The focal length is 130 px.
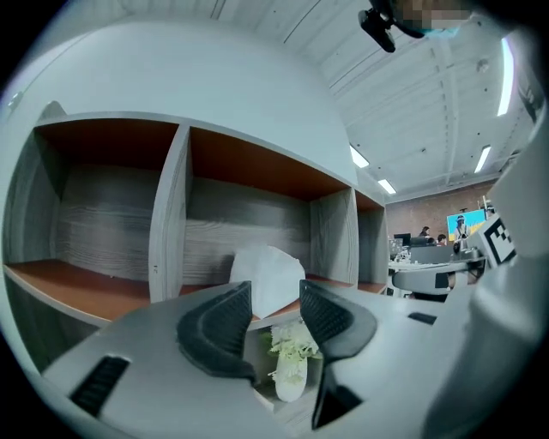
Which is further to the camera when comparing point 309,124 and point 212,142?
point 309,124

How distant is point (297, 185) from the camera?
0.818ft

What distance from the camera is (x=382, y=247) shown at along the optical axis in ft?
1.162

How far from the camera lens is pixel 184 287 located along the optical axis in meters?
0.168

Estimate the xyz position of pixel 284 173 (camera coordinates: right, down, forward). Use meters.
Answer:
(0.016, -0.076, 0.203)

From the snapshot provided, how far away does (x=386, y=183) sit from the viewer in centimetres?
264.0

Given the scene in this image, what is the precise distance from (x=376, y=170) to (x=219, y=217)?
11.147 ft

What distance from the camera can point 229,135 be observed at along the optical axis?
121 millimetres

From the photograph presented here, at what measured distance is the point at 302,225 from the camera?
326mm

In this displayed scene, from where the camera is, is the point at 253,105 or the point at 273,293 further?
the point at 253,105

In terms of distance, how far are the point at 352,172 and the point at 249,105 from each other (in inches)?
19.95

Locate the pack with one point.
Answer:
(271,273)

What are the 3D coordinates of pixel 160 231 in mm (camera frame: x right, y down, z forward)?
(-86, 8, 80)

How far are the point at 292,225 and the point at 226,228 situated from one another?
0.154 meters

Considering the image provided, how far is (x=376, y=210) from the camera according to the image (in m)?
0.382

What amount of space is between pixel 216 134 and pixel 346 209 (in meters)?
0.261

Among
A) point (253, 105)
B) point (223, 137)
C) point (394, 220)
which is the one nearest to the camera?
point (223, 137)

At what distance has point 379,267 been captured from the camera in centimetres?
34.9
